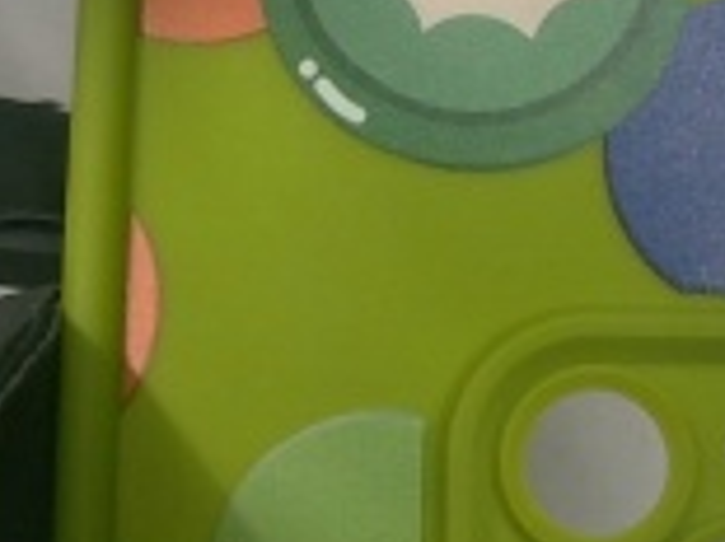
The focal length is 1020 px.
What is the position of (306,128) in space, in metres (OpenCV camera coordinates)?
(-0.005, -0.012, 0.083)

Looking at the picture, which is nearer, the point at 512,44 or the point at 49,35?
the point at 512,44

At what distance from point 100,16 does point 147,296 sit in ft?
0.078

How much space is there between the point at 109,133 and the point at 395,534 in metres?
0.040

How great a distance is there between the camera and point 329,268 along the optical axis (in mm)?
83

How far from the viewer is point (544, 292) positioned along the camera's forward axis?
81mm

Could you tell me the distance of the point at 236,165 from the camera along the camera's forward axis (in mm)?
84

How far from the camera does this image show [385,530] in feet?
0.272

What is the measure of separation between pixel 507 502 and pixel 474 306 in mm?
16

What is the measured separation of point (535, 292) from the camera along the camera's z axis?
0.081 m

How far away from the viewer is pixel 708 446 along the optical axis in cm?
8.0

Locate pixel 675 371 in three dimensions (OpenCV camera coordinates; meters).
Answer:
(0.025, 0.008, 0.080)

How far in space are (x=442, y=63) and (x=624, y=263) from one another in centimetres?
2.2

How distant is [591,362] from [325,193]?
0.025 m

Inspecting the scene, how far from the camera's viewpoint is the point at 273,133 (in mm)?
84

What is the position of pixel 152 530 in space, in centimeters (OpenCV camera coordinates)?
(-1.7, 2.2, 8.5)

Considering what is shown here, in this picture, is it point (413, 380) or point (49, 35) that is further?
point (49, 35)

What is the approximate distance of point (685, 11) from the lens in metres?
0.082

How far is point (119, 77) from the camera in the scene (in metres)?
0.084

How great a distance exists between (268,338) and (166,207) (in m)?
0.014
